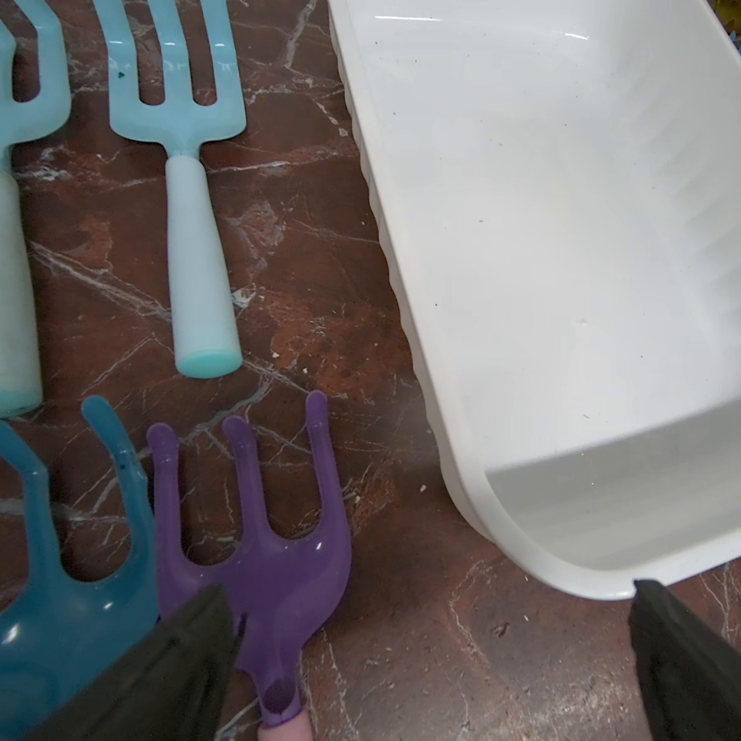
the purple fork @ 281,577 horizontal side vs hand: left
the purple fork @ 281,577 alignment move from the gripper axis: left 2.3 inches, then down 2.2 inches
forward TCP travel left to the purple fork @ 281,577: 1.9 inches
